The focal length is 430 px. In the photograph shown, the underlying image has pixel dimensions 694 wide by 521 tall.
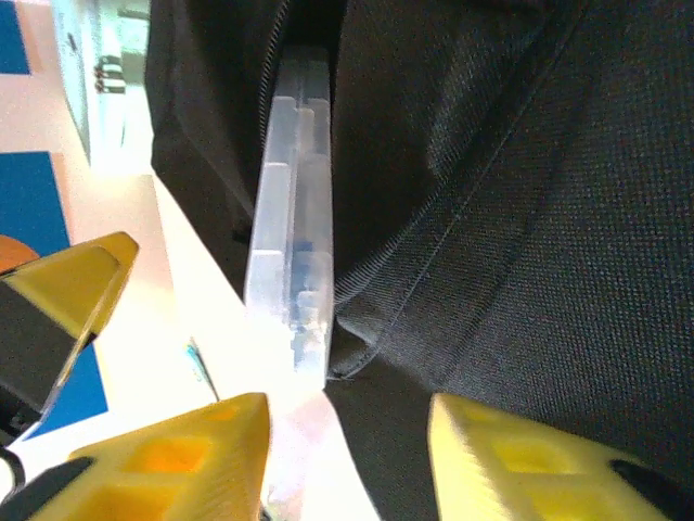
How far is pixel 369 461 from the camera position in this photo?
0.684 ft

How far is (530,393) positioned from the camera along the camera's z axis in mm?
114

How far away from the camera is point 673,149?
76 millimetres

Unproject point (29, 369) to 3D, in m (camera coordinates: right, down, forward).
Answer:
(-0.128, 0.044, 0.172)

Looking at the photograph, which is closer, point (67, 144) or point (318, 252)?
point (318, 252)

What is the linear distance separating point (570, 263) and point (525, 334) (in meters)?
0.024

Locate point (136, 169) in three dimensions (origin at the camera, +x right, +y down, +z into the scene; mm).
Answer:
(-269, -117, 546)

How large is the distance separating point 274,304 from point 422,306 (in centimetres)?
6.2

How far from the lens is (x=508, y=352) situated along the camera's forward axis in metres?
0.117

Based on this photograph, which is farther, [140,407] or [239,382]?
[140,407]

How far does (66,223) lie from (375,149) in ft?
2.160

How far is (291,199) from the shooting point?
111 millimetres

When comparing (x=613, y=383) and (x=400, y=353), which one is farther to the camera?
(x=400, y=353)

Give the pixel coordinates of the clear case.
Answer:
(291,250)

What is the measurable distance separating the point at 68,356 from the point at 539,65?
19.8 cm

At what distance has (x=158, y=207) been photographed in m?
0.694

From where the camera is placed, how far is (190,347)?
2.114ft

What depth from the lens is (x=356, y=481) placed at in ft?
1.029
